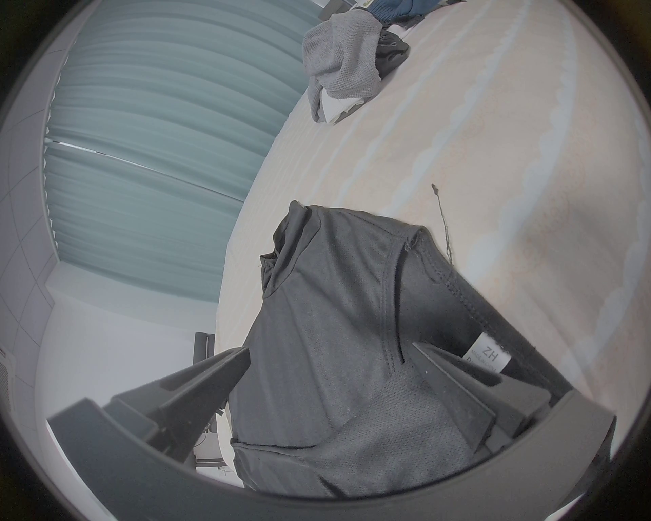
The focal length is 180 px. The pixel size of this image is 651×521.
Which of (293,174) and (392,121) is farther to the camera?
(293,174)

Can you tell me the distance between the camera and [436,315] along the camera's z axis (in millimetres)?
88

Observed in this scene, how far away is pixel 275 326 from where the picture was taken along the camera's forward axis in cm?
23.6

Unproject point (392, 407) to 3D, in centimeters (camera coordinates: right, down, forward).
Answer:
(4.3, 9.4, 8.8)

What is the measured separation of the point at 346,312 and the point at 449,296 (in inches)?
3.12

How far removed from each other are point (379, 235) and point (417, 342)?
0.250 feet

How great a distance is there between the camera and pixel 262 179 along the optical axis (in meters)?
0.756

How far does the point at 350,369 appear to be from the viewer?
0.405 ft

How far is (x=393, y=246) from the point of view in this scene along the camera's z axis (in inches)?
4.47

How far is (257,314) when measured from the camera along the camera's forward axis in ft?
1.053

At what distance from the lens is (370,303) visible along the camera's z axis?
12.6 centimetres

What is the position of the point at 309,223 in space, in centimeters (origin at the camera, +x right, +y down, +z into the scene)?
(-2.1, -4.9, 22.7)

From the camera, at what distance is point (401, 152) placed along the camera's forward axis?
0.456ft

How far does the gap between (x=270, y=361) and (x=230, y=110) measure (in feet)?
4.956

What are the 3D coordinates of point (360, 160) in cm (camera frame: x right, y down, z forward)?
(4.1, -11.5, 18.4)

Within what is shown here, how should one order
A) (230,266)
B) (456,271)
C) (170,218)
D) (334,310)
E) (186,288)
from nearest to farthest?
(456,271)
(334,310)
(230,266)
(170,218)
(186,288)

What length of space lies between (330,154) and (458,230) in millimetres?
228

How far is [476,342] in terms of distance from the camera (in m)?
0.066

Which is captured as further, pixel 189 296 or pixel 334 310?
pixel 189 296

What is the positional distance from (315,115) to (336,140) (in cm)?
16.6

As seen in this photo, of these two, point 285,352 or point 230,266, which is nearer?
point 285,352

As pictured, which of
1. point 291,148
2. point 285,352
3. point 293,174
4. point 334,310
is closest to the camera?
point 334,310

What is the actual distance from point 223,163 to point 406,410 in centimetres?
161.3
